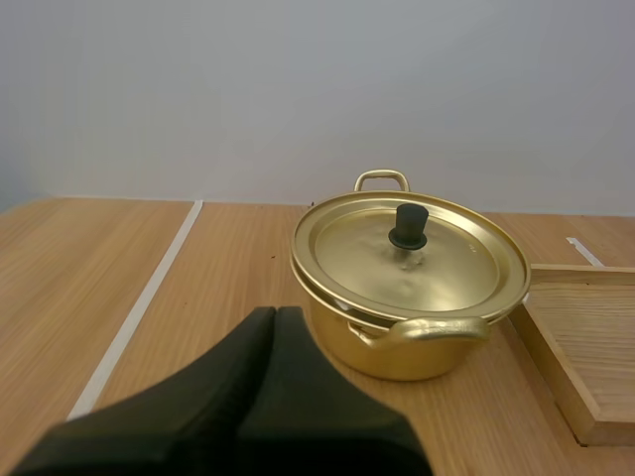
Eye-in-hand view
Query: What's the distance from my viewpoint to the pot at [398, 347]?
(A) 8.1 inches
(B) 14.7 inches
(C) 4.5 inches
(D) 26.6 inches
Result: A
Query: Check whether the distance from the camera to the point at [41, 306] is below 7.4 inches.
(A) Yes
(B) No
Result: B
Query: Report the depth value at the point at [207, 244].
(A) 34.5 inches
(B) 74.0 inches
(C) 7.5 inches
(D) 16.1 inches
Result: D
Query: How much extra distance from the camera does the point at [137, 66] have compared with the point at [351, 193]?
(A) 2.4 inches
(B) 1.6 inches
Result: A
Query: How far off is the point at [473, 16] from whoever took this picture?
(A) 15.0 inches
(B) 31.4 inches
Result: A
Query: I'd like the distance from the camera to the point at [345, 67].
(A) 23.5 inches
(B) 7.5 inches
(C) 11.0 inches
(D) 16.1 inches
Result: D
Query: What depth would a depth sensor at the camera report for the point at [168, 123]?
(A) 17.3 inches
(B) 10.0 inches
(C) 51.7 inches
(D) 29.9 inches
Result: A
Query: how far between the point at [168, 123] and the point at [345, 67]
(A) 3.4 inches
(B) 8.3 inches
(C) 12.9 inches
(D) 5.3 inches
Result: B
